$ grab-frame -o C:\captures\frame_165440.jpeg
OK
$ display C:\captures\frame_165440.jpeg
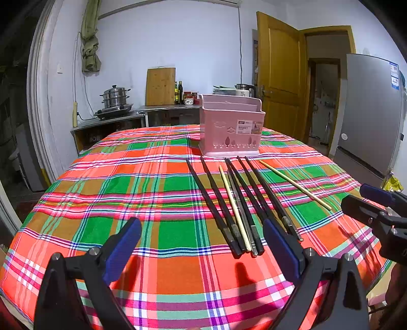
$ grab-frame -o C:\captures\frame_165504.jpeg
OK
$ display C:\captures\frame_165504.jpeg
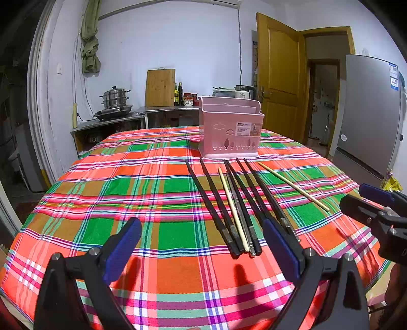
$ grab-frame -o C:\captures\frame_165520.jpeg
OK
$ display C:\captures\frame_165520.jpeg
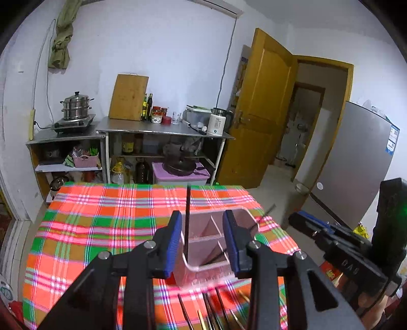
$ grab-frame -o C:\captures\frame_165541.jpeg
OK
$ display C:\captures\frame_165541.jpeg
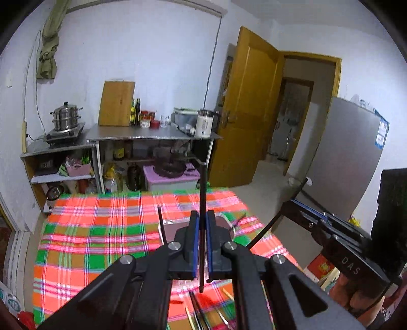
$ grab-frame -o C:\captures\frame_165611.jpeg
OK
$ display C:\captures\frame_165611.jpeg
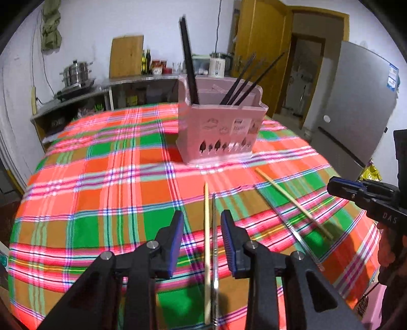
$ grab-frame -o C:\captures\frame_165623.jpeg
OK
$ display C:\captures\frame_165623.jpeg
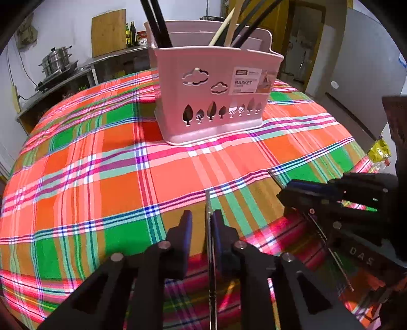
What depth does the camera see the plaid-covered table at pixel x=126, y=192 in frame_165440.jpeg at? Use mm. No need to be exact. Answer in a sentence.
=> Seen from the camera, the plaid-covered table at pixel x=126, y=192 in frame_165440.jpeg lies at a depth of 232mm.
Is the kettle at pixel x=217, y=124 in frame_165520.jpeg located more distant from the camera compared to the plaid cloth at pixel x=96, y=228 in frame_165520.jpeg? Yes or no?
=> Yes.
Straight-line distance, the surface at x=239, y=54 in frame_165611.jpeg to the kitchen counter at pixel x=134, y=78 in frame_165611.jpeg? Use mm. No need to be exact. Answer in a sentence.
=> The kitchen counter at pixel x=134, y=78 in frame_165611.jpeg lies at a distance from the surface at x=239, y=54 in frame_165611.jpeg of about 1001mm.
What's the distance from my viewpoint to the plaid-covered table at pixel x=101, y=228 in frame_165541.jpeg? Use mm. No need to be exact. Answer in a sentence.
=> By my estimate, the plaid-covered table at pixel x=101, y=228 in frame_165541.jpeg is 375mm from the camera.
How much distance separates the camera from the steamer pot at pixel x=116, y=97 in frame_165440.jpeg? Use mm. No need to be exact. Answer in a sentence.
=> The steamer pot at pixel x=116, y=97 in frame_165440.jpeg has a depth from the camera of 1156mm.
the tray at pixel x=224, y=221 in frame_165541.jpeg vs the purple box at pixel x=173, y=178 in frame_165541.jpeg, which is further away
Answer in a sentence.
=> Seen from the camera, of the tray at pixel x=224, y=221 in frame_165541.jpeg and the purple box at pixel x=173, y=178 in frame_165541.jpeg the further one is the purple box.
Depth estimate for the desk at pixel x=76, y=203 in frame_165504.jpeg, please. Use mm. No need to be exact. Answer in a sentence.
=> The desk at pixel x=76, y=203 in frame_165504.jpeg sits 203mm from the camera.
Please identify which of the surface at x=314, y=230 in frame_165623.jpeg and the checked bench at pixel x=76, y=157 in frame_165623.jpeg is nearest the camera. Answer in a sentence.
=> When the surface at x=314, y=230 in frame_165623.jpeg and the checked bench at pixel x=76, y=157 in frame_165623.jpeg are compared by distance to the camera, the closer is the surface at x=314, y=230 in frame_165623.jpeg.
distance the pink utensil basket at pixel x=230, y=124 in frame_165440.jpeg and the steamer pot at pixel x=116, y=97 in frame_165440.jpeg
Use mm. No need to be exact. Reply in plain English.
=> Straight-line distance, the pink utensil basket at pixel x=230, y=124 in frame_165440.jpeg to the steamer pot at pixel x=116, y=97 in frame_165440.jpeg: 1325mm.
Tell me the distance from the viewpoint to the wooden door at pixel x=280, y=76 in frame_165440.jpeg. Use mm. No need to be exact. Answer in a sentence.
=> The wooden door at pixel x=280, y=76 in frame_165440.jpeg has a depth from the camera of 1357mm.
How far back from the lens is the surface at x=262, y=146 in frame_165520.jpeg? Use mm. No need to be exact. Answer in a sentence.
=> The surface at x=262, y=146 in frame_165520.jpeg is at a depth of 1812mm.
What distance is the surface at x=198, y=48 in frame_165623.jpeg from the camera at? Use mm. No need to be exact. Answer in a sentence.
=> Along the camera's viewing axis, the surface at x=198, y=48 in frame_165623.jpeg is 96mm out.
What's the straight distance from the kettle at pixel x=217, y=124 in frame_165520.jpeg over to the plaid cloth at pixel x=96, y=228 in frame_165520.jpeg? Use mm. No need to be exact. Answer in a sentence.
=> Measured in 3D, the distance from the kettle at pixel x=217, y=124 in frame_165520.jpeg to the plaid cloth at pixel x=96, y=228 in frame_165520.jpeg is 1207mm.
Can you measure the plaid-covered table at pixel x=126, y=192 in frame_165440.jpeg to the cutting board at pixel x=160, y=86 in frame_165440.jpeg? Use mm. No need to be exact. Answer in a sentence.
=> The 3D distance between the plaid-covered table at pixel x=126, y=192 in frame_165440.jpeg and the cutting board at pixel x=160, y=86 in frame_165440.jpeg comes to 1590mm.
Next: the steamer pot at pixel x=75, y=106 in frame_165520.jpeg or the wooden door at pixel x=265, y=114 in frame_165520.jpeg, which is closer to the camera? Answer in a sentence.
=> Looking at the steamer pot at pixel x=75, y=106 in frame_165520.jpeg and the wooden door at pixel x=265, y=114 in frame_165520.jpeg, the camera sits closer to the steamer pot.
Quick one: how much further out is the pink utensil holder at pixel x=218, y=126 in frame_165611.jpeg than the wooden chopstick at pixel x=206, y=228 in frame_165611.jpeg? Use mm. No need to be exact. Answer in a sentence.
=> Compared with the wooden chopstick at pixel x=206, y=228 in frame_165611.jpeg, the pink utensil holder at pixel x=218, y=126 in frame_165611.jpeg is farther from the lens by 53mm.
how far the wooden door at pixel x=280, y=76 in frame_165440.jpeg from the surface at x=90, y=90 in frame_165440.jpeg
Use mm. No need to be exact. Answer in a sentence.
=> The distance from the wooden door at pixel x=280, y=76 in frame_165440.jpeg to the surface at x=90, y=90 in frame_165440.jpeg is 2174mm.
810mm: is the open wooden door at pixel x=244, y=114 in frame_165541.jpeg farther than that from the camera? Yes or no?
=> Yes.
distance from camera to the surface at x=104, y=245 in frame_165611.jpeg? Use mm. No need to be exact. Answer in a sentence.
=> The surface at x=104, y=245 in frame_165611.jpeg has a depth from the camera of 148mm.
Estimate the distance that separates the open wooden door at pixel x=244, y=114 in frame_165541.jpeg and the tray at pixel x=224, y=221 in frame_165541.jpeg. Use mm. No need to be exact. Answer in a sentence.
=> The real-world distance between the open wooden door at pixel x=244, y=114 in frame_165541.jpeg and the tray at pixel x=224, y=221 in frame_165541.jpeg is approximately 1514mm.
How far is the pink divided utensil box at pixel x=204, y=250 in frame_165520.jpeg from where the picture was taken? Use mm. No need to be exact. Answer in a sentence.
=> The depth of the pink divided utensil box at pixel x=204, y=250 in frame_165520.jpeg is 257mm.
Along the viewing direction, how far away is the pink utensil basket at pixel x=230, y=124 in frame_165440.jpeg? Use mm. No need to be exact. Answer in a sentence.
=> The z-distance from the camera to the pink utensil basket at pixel x=230, y=124 in frame_165440.jpeg is 324mm.
